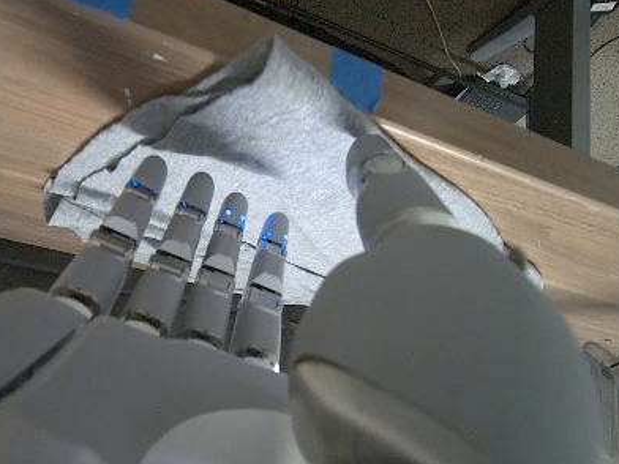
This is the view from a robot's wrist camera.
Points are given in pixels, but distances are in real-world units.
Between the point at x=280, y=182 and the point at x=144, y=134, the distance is 8.1 cm.
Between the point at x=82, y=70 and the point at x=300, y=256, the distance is 25.8 cm.
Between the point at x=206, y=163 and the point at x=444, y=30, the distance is 106.7 cm.
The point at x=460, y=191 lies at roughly 21.0 cm from the camera.
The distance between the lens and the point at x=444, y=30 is 106.8 cm.
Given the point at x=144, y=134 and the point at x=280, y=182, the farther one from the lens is the point at x=280, y=182.
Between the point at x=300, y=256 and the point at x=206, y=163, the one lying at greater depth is the point at x=300, y=256.
